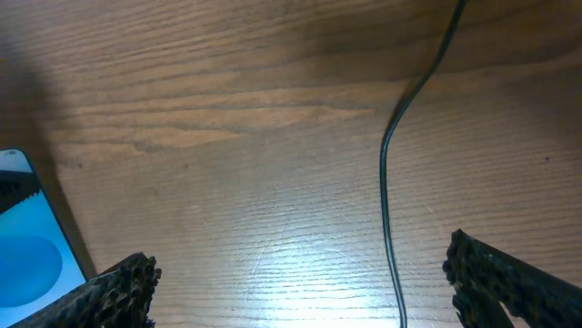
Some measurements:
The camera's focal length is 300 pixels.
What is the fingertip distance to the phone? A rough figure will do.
11 inches

